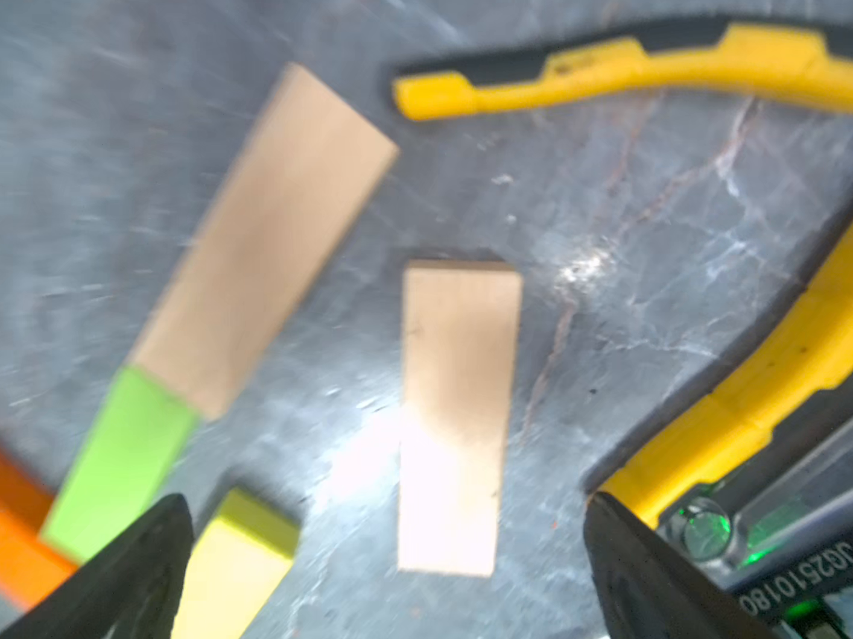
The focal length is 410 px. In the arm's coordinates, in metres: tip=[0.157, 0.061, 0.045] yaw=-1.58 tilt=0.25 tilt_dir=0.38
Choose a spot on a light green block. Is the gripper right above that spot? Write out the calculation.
Light green block: pixel (143, 423)
Where the gripper would land: (400, 457)
Offset right in the picture: about -0.079 m
Offset up in the picture: about 0.006 m
Picture right, in the arm's axes = (cos(yaw), sin(yaw)) = (cos(-1.58), sin(-1.58)) = (-0.009, -1.000)
Picture up, in the arm's axes = (-sin(yaw), cos(yaw)) = (1.000, -0.009)
Move = offset right * picture right + offset up * picture up = -0.079 * (-0.009, -1.000) + 0.006 * (1.000, -0.009) = (0.007, 0.079) m
New position = tip + move = (0.157, 0.061) + (0.007, 0.079) = (0.164, 0.140) m
Length of the move = sqrt(0.007^2 + 0.079^2) = 0.079 m
Lined up (within 0.02 m)? 0.079 >= 0.02, so no
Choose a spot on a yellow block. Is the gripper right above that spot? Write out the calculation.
Yellow block: pixel (244, 551)
Where the gripper would land: (400, 457)
Offset right in the picture: about -0.051 m
Offset up in the picture: about -0.036 m
Picture right, in the arm's axes = (cos(yaw), sin(yaw)) = (cos(-1.58), sin(-1.58)) = (-0.009, -1.000)
Picture up, in the arm's axes = (-sin(yaw), cos(yaw)) = (1.000, -0.009)
Move = offset right * picture right + offset up * picture up = -0.051 * (-0.009, -1.000) + (-0.036) * (1.000, -0.009) = (-0.036, 0.051) m
New position = tip + move = (0.157, 0.061) + (-0.036, 0.051) = (0.121, 0.112) m
Length of the move = sqrt((-0.036)^2 + 0.051^2) = 0.062 m
Lined up (within 0.02 m)? 0.062 >= 0.02, so no
